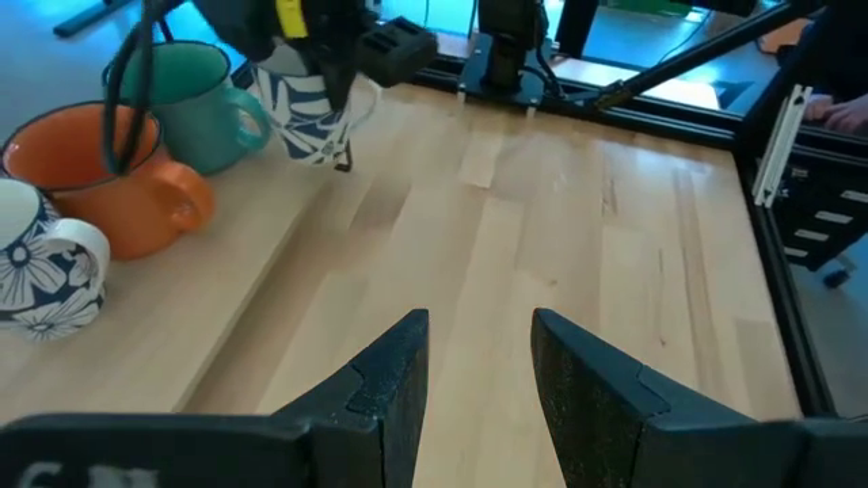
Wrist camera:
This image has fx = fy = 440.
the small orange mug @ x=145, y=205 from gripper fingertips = 35.9 centimeters
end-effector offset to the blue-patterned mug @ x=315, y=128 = 12.4 centimeters to the left, 2.2 centimeters up, 31.9 centimeters forward
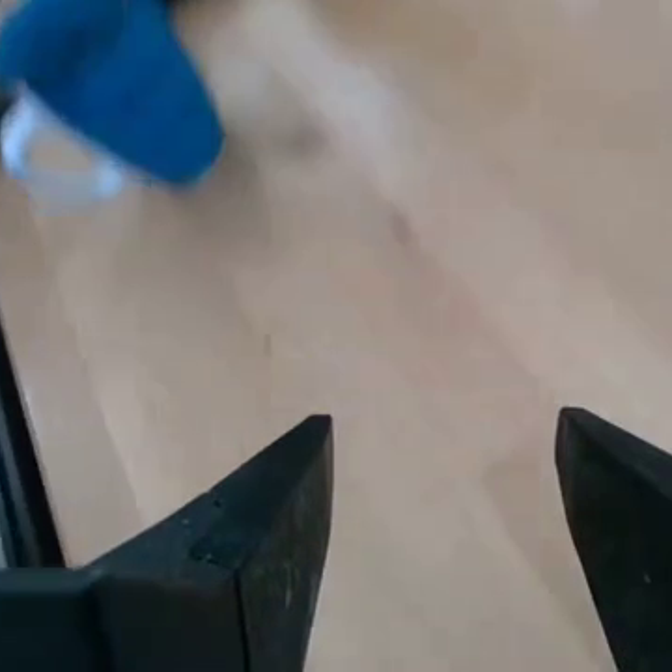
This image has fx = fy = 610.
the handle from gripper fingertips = 38.3 centimeters
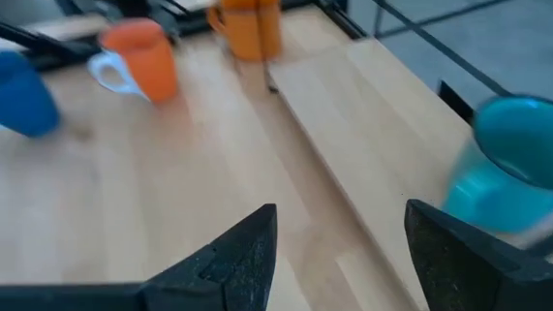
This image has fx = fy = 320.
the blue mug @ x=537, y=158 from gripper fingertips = 30.3 centimeters
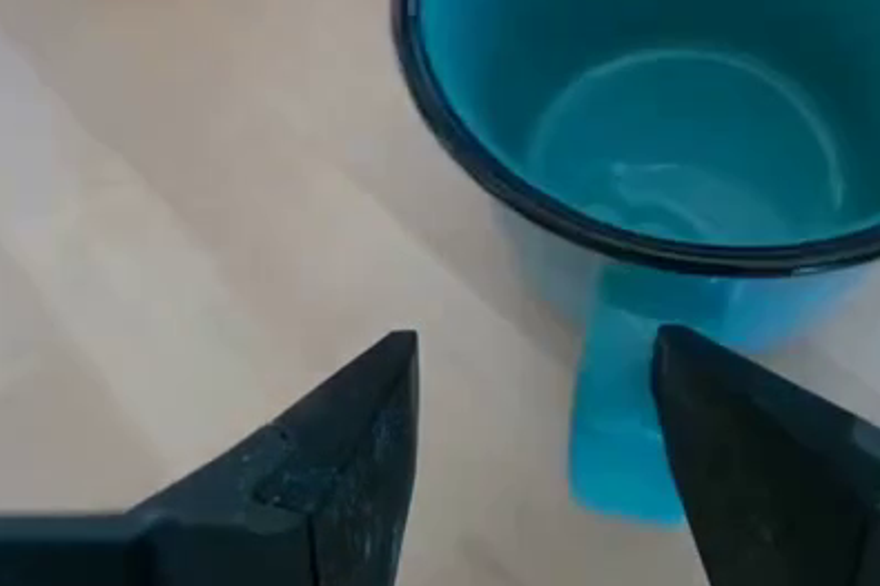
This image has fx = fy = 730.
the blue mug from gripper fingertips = 12.4 centimeters
